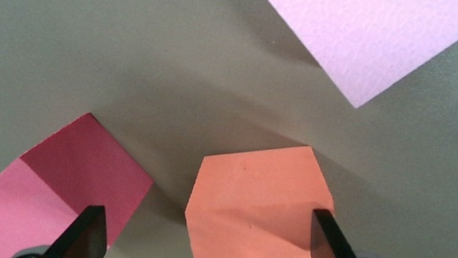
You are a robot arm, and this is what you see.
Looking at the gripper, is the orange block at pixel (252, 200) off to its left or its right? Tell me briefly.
Right for the orange block at pixel (252, 200).
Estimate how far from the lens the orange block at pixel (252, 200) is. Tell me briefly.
Looks like 15.2 centimetres.
